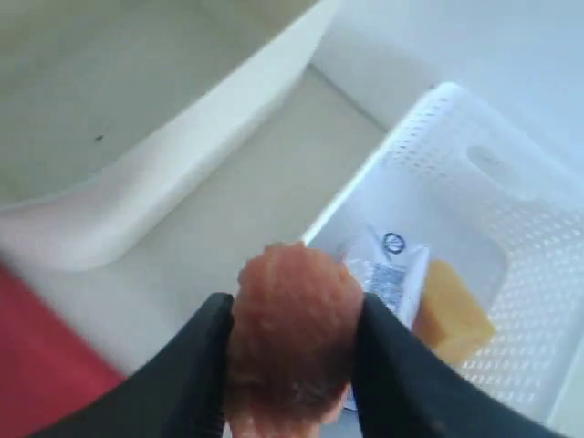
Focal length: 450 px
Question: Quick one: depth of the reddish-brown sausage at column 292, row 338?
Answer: The reddish-brown sausage at column 292, row 338 sits 9.6cm from the camera.

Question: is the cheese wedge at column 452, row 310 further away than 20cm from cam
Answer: Yes.

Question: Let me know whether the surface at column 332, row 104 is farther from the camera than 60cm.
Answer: No.

